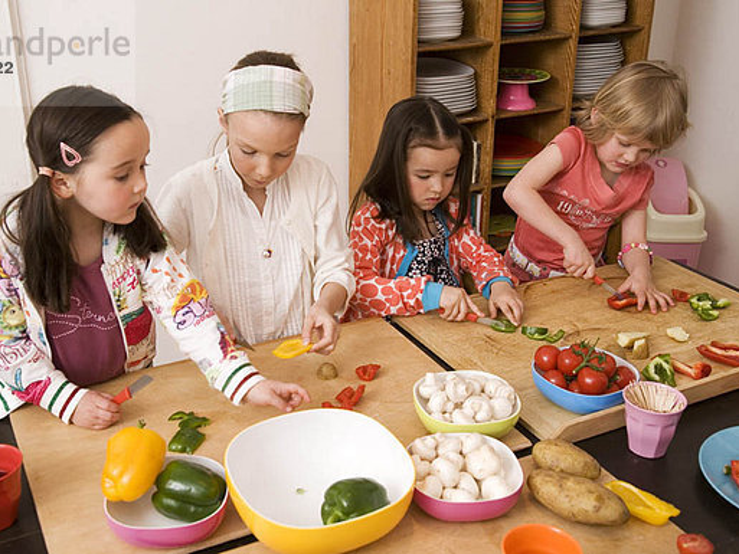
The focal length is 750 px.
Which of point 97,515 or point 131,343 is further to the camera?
point 131,343

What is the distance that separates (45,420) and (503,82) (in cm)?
258

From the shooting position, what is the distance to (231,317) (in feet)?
6.22

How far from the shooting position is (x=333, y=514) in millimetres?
1096

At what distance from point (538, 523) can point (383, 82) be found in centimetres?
226

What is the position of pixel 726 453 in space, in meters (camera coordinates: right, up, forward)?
(0.64, -0.32, 1.36)

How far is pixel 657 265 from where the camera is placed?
2.27 metres

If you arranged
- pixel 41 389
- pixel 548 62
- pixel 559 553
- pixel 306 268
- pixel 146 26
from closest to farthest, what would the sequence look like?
pixel 559 553 → pixel 41 389 → pixel 306 268 → pixel 146 26 → pixel 548 62

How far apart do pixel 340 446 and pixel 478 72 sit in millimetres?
2368

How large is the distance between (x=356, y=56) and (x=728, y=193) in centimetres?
201

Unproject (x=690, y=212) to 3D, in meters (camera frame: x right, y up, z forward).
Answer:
(1.62, 0.33, 3.83)

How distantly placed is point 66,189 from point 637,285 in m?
1.43

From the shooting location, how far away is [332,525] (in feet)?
3.44

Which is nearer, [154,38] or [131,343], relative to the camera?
[131,343]

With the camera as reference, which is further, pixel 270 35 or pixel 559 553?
pixel 270 35

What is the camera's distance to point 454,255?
220cm

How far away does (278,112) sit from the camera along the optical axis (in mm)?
1632

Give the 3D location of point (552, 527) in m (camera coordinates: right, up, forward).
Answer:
(0.26, -0.36, 1.10)

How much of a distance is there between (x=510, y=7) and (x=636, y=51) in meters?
0.76

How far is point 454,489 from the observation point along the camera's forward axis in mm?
1173

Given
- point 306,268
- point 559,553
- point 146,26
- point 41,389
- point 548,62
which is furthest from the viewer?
point 548,62

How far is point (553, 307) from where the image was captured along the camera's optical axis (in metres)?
1.96

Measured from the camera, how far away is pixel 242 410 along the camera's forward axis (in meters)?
1.46
